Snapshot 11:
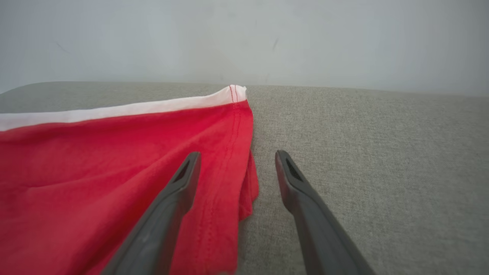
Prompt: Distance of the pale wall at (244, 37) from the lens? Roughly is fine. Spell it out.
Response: Three hundred thirty-five millimetres.

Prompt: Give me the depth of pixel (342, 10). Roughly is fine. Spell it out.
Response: Two hundred seventy millimetres.

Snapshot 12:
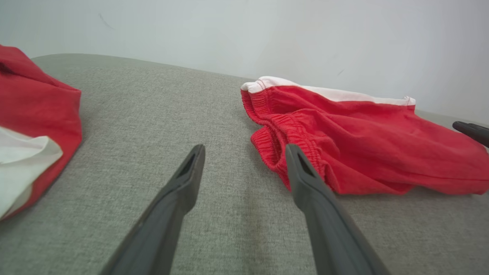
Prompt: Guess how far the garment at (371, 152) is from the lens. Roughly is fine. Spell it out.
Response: One hundred fifty-nine millimetres.

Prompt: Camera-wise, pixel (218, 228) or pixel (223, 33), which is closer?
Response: Pixel (218, 228).

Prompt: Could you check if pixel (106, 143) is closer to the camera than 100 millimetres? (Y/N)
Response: N.

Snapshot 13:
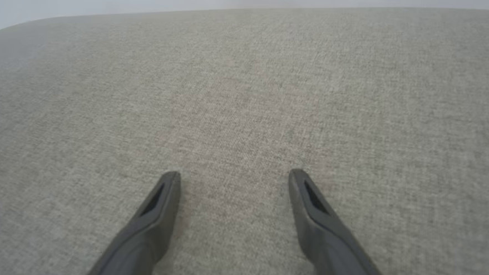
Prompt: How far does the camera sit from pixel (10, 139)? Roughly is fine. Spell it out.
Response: One hundred fifty-three millimetres.

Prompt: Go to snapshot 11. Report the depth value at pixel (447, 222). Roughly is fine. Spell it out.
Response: Eighty-six millimetres.

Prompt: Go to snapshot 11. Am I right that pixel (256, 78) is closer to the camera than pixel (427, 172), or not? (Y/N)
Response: N.

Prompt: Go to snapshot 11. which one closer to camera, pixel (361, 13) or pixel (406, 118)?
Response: Pixel (406, 118).

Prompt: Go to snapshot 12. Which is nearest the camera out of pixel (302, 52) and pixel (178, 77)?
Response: Pixel (178, 77).

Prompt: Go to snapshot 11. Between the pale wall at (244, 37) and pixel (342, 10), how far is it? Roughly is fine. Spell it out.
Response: One hundred fifty-nine millimetres.

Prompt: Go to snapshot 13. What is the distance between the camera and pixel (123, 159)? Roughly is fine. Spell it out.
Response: One hundred twenty-five millimetres.

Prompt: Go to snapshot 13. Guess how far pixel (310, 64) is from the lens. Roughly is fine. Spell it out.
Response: One hundred sixty-one millimetres.

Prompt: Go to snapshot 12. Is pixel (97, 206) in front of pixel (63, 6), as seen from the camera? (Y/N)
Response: Y.

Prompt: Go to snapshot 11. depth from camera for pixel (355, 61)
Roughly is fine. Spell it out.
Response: Three hundred twelve millimetres.

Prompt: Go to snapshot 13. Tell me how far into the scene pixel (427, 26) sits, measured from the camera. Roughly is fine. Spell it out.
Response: One hundred eighty-two millimetres.

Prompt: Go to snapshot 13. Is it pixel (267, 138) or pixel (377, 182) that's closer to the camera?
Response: Pixel (377, 182).

